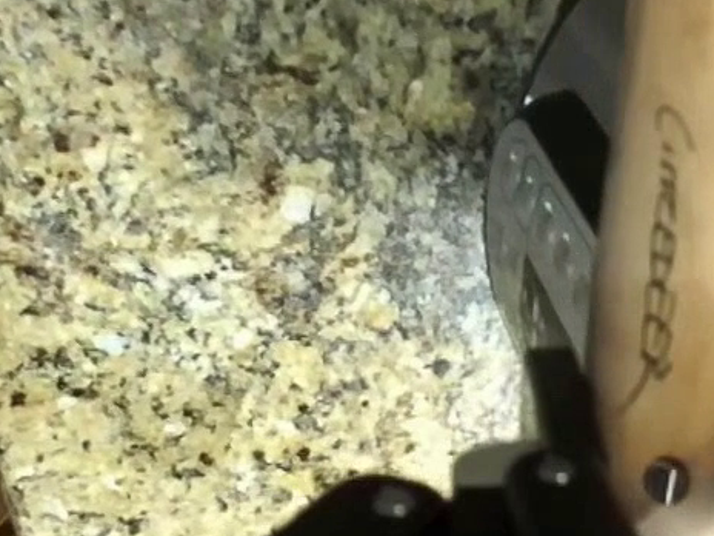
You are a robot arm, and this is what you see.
<question>Calculate the distance from the spot at pixel x=490, y=395 to the spot at pixel x=467, y=57. Give it in cm.</question>
<answer>16 cm</answer>
<question>What's the camera's distance to the spot at pixel x=37, y=509 in cm?</question>
<answer>50 cm</answer>
<question>what is distance of the wooden spatula at x=676, y=116 to the camera
Give it in cm.</question>
<answer>16 cm</answer>
<question>Nearer to camera: the spot at pixel x=13, y=304, or the spot at pixel x=508, y=230?</question>
<answer>The spot at pixel x=508, y=230</answer>
<question>Am I right that the spot at pixel x=467, y=57 is closer to the camera than the spot at pixel x=282, y=453, or not?</question>
<answer>Yes</answer>
<question>Work out how far the spot at pixel x=106, y=216 is from the camera's viewpoint. Give it in cm.</question>
<answer>43 cm</answer>
<question>camera to the spot at pixel x=490, y=395 distance pls
Give it in cm.</question>
<answer>51 cm</answer>
